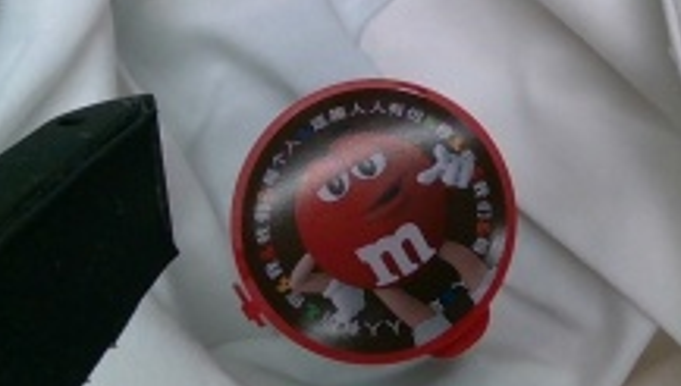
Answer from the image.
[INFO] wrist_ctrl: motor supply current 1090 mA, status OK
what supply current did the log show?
1090 mA
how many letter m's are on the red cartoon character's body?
There is one white m on it.
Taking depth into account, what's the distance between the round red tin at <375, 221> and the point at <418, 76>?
9.5 cm.
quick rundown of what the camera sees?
A round red-rimmed container with a red M&M's character on its lid is lying on rumpled white fabric. Chinese characters run around the edge of the lid. A dark, angular piece, probably part of the gripper, comes in from the left.
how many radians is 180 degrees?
Pi, about 3.14 rad
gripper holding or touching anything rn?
Doesn't look to be holding anything
